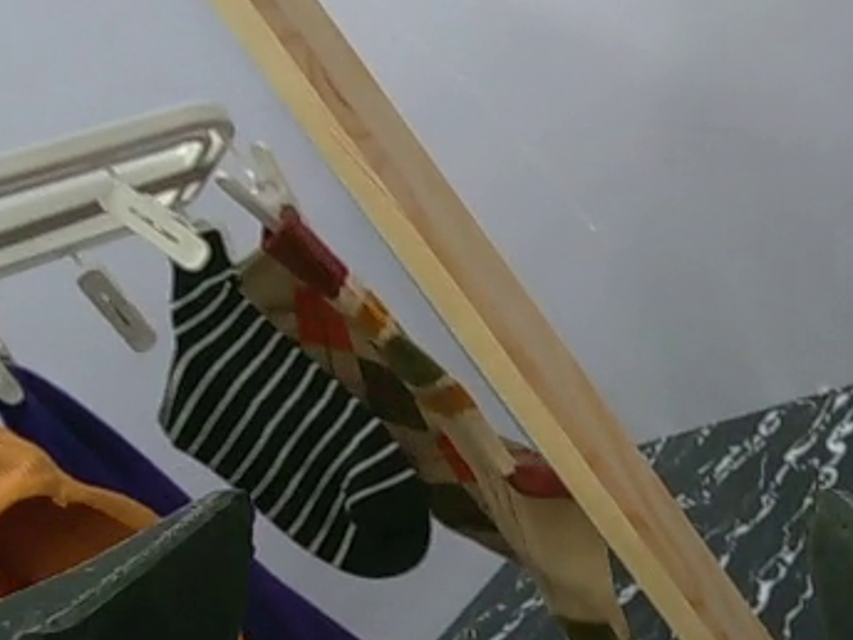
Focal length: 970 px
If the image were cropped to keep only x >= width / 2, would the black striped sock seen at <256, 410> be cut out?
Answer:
yes
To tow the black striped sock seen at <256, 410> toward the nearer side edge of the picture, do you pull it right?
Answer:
no
